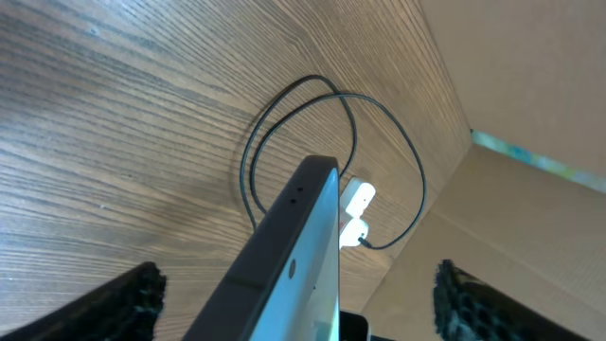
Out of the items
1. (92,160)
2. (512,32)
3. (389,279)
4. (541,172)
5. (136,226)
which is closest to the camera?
(92,160)

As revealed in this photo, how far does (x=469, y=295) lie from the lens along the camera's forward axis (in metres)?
0.079

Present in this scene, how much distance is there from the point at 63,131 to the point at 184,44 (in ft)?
0.392

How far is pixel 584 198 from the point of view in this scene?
0.651m

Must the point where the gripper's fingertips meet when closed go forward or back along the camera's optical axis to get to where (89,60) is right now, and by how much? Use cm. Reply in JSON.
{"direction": "forward", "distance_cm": 13.6}

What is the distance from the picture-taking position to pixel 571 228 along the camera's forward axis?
0.648 meters

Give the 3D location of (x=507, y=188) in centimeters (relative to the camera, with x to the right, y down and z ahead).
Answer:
(49.5, 4.1, 74.0)

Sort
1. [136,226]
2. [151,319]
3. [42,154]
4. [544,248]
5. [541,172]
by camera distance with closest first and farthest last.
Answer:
[151,319] → [42,154] → [136,226] → [544,248] → [541,172]

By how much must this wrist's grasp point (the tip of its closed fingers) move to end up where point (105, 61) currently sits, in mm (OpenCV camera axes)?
(-154, -119, 143)

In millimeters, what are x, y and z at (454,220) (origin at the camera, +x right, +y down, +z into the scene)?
(386, 127, 789)

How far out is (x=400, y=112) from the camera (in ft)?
1.745

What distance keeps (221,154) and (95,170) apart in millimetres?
119

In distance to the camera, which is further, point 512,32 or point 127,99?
point 512,32

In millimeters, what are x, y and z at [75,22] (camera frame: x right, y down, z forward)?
(-163, -106, 217)

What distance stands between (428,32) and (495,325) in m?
0.511

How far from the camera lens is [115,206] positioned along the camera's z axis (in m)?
0.292

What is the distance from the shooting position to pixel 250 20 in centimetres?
29.6

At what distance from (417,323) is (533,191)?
0.420 metres

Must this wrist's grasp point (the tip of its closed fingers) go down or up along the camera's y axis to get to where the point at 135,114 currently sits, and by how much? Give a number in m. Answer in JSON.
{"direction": "up", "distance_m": 0.083}

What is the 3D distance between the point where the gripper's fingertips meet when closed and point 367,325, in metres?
0.132

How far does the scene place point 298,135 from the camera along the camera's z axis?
0.405 metres

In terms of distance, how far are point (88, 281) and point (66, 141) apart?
0.501 feet

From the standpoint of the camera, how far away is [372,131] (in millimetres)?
505

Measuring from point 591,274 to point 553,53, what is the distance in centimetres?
49.6

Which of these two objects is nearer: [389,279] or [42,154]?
[42,154]

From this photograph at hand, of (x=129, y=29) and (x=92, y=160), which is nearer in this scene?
(x=129, y=29)

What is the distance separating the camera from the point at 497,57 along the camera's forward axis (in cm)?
45.4
